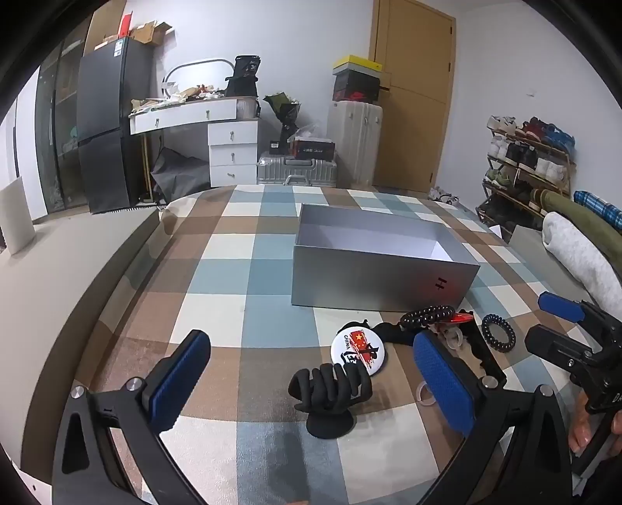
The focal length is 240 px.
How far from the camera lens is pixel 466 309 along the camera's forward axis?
0.235 meters

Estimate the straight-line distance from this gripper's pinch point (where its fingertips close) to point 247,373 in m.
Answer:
0.069

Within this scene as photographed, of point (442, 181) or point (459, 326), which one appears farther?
point (442, 181)

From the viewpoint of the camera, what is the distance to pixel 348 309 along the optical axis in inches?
8.78

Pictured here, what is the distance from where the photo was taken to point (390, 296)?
0.695 ft

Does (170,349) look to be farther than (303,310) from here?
No

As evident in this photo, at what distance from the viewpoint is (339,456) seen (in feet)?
0.368

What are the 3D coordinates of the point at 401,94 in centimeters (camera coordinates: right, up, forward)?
(80.0, 151.5, 162.1)

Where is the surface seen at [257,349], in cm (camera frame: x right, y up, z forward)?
(-4.3, -6.7, 17.6)

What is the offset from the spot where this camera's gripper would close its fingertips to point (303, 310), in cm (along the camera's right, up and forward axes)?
(-0.7, -0.7, 8.7)

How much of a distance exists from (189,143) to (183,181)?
0.483m

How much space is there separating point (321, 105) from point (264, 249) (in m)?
1.838

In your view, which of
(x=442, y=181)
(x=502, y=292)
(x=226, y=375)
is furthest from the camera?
(x=442, y=181)

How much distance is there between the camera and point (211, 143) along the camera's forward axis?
52.47 inches

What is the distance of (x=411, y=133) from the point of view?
6.051 ft

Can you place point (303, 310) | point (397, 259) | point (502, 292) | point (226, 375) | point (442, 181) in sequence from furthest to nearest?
point (442, 181)
point (502, 292)
point (303, 310)
point (397, 259)
point (226, 375)

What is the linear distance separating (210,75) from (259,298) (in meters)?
2.013

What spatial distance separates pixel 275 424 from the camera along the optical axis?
128 millimetres

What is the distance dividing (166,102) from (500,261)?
1868 mm

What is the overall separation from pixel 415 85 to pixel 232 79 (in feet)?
5.162

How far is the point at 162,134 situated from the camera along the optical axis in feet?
5.089

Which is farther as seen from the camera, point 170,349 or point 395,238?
point 395,238

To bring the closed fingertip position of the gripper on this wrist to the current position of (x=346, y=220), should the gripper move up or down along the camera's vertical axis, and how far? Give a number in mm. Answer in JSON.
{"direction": "up", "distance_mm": 86}

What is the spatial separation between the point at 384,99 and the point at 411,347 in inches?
85.36

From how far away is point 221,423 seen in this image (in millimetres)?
122

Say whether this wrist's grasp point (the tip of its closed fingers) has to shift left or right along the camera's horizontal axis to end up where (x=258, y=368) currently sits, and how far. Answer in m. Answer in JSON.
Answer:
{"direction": "left", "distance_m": 0.039}

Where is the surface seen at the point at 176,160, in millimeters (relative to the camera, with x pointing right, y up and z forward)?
(-1089, 848, 1576)
